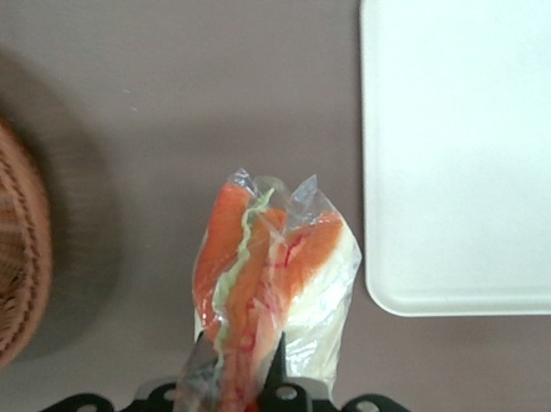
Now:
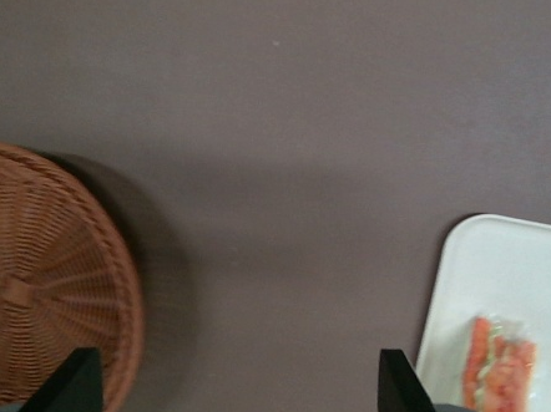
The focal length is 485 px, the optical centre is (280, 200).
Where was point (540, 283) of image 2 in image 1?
[479, 34]
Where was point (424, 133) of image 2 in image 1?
out of view
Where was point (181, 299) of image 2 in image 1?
[88, 171]
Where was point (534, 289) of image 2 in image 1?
[473, 44]
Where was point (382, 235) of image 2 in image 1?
[289, 28]
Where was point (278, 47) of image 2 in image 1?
out of view
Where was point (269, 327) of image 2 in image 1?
[195, 175]
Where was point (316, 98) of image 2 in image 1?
out of view
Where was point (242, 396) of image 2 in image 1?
[188, 260]
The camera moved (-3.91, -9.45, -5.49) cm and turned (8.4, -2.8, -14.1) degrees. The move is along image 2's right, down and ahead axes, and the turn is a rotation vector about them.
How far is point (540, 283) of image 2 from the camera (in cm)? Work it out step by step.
In image 1: (479, 34)
Lens distortion: small
Corrected for the turn = (479, 34) rotated by (-8.4, 2.8, 14.1) degrees = (526, 162)
Shift in y = 162 − 283 = -121 px
Pixels from centre = 162 − 200 = -38 px
Depth = (focal length × move down − pixels from centre × move ahead) ÷ shift = (485 × (-9.45) − (-38) × (-5.49)) ÷ (-121) = (-4583.25 − 208.62) ÷ (-121) = -4791.87 ÷ (-121) = 39.6 cm
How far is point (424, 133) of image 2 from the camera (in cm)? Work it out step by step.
In image 1: out of view, so can't triangulate
Estimated depth ≈ 39.5 cm
